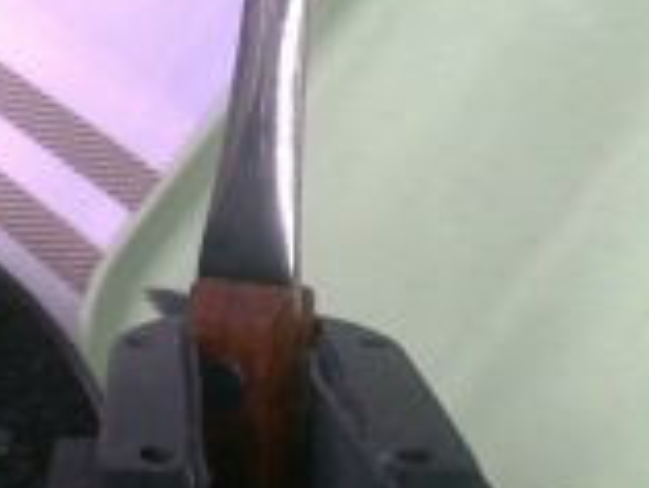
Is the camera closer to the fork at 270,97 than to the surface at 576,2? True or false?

True.

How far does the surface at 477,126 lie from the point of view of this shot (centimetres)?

Close to 19.7 cm.

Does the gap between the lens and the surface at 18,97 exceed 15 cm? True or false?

True.

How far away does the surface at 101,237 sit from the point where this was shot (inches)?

The depth is 8.2 in.

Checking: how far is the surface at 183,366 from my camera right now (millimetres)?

92 mm from the camera.

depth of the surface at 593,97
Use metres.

Around 0.195 m.

